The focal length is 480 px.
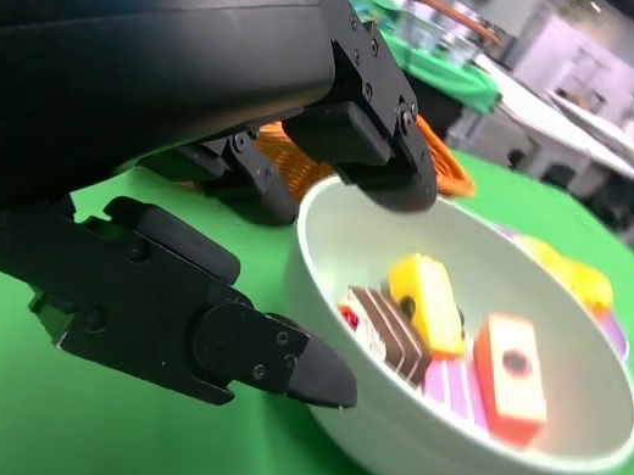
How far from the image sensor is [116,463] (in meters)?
0.21

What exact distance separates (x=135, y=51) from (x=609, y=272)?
30.60 inches

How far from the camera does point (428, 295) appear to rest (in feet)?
1.02

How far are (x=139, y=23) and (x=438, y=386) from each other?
0.27 m

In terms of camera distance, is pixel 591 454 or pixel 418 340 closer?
pixel 591 454

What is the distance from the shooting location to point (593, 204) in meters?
1.88

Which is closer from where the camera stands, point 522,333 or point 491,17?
point 522,333

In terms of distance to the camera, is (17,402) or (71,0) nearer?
(71,0)

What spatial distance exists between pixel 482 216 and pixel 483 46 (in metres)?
0.68

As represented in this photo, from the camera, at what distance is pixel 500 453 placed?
0.17 metres

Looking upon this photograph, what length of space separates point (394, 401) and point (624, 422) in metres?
0.14

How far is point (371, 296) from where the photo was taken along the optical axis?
0.30 m

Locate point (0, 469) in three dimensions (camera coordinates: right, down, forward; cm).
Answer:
(-12.0, 8.8, 18.9)

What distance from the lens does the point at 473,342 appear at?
32.5 cm

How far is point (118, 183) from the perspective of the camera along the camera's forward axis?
34.9 centimetres

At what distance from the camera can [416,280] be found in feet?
1.04

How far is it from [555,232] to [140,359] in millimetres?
748

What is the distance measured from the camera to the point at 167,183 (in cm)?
37.7

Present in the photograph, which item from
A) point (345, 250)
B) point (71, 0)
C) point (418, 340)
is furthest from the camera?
point (345, 250)

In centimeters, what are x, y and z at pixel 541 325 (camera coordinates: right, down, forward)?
(15.7, 6.2, 32.3)

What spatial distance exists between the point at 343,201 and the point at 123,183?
161 millimetres

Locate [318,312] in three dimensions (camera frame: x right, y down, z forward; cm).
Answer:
(0.1, 2.6, 16.8)

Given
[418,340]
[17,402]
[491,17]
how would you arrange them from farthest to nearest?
[491,17] → [418,340] → [17,402]
